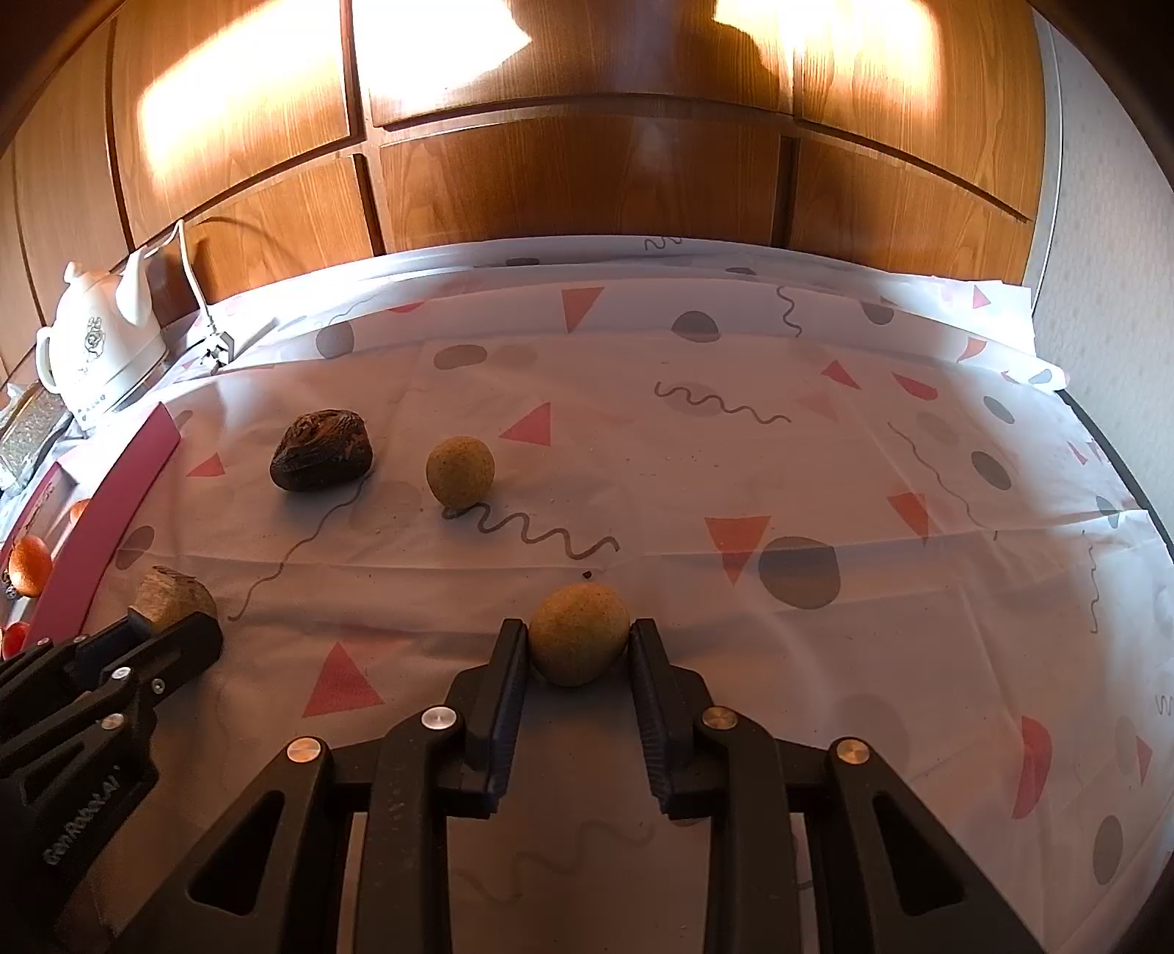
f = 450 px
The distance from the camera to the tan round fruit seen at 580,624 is 0.11 meters.
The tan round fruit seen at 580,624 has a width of 0.03 meters.
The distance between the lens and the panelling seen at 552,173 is 0.32 meters.
